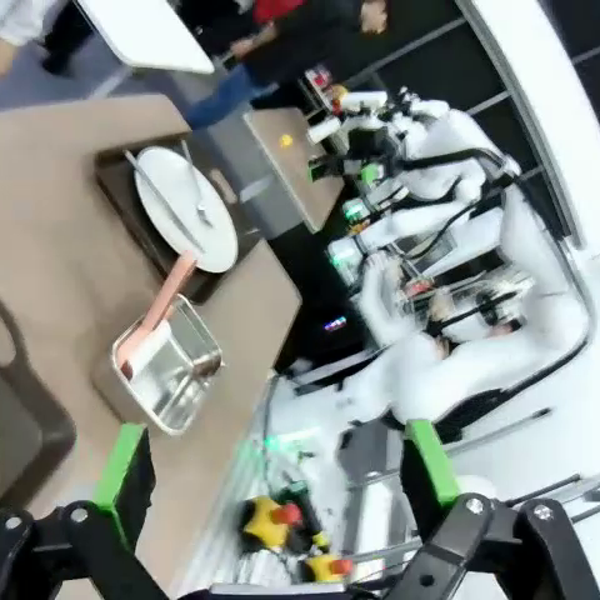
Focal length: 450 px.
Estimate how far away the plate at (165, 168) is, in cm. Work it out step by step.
Real size ≈ 25.6 cm
Opposite edges: (143, 151), (229, 266)
Apparent size = √((229 - 143)² + (266 - 151)²) = 144 px
Distance = focal length · real size / apparent size = 450 · 25.6 / 144 = 80.0 cm
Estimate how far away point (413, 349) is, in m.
0.939
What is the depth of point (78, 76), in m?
2.155
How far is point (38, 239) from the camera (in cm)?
49.3
